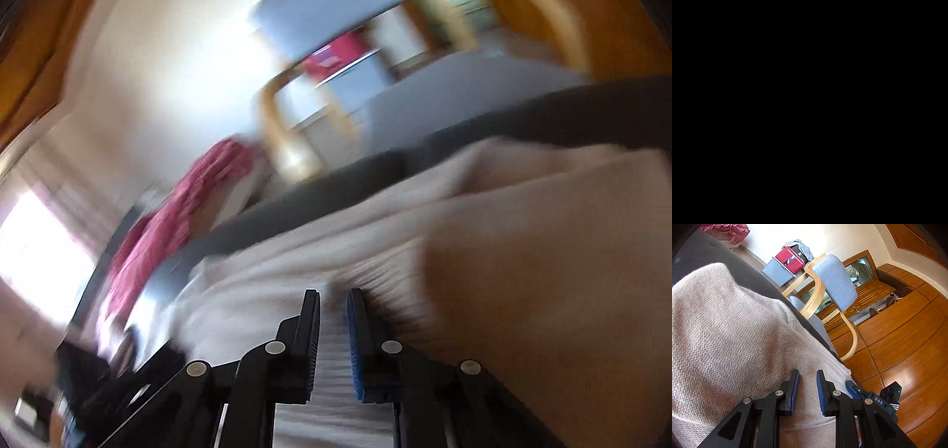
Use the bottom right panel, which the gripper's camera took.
how far away is the sweater near <723, 331> from the camera in this shot
[mm] Return JSON.
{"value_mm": 66}
how far the spot at <826, 383> from the sweater near <723, 331>
[mm] Return JSON.
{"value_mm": 101}
If you measured from the camera, would the spot at <803, 259> or the spot at <820, 375> be closer? Return JSON.
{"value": "spot at <820, 375>"}
Distance of the spot at <838, 396> from the lens? [mm] Return JSON.
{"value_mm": 73}
Work out how far the spot at <805, 297> is from the camera's viewpoint. [mm] Return JSON.
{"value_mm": 2730}
